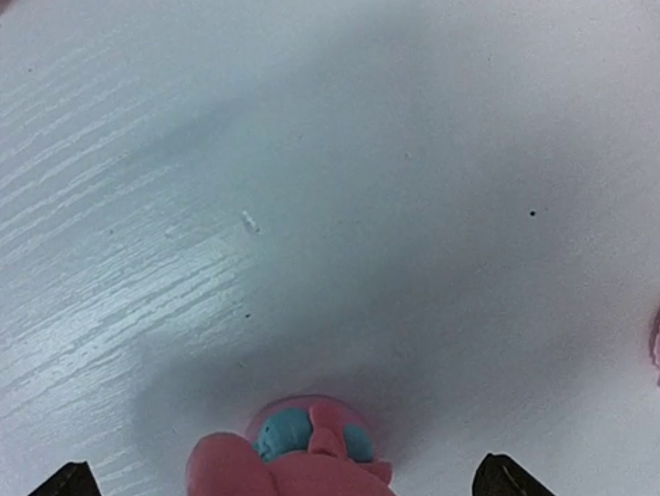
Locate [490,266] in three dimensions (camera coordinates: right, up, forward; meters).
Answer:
(0.040, -0.004, 0.114)

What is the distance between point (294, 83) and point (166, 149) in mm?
33

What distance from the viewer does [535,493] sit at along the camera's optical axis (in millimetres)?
77

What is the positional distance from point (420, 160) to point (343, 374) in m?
0.053

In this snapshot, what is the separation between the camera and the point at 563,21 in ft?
0.365

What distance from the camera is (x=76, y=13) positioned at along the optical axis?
9.6 centimetres

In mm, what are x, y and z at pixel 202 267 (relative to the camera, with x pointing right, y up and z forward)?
(-29, -4, 106)

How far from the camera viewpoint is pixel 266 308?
0.357ft

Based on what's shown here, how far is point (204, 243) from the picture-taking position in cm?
10.6

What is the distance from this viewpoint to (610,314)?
120 millimetres

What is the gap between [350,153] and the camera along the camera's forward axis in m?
0.108

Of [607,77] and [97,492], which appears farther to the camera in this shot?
[607,77]

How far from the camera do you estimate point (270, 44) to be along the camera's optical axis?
0.103 metres

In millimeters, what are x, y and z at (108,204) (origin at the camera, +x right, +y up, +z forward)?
(-50, 10, 102)

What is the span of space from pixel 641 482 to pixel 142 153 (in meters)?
0.184

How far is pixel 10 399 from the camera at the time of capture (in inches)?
4.06

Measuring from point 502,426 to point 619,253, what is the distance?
0.189 ft

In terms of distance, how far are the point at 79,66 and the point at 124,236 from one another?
0.043m

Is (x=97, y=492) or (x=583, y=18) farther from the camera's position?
(x=583, y=18)

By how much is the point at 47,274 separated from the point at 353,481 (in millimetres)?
83
